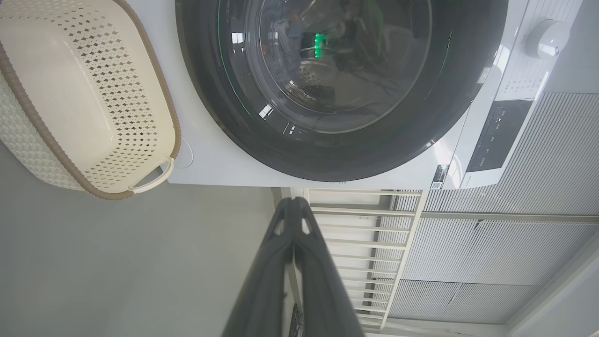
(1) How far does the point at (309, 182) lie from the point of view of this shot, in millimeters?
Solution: 505 millimeters
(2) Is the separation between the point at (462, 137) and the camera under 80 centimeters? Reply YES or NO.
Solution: YES
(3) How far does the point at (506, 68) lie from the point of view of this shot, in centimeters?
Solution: 33.4 centimeters
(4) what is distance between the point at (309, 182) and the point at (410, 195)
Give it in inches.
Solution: 52.0 inches
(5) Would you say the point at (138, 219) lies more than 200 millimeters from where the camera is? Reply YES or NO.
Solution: YES
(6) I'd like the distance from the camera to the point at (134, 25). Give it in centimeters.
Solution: 35.3 centimeters
